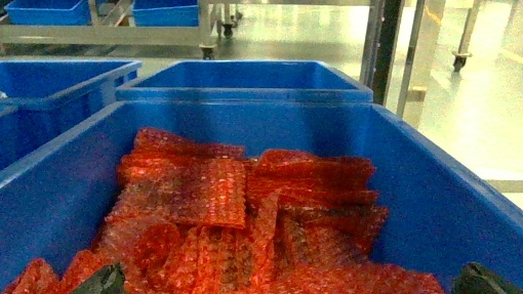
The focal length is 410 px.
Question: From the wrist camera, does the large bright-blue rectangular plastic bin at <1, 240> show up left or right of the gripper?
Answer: Left

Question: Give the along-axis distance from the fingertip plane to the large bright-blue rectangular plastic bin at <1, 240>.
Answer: About 0.136 meters

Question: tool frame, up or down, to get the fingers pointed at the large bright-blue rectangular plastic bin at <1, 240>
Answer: Down

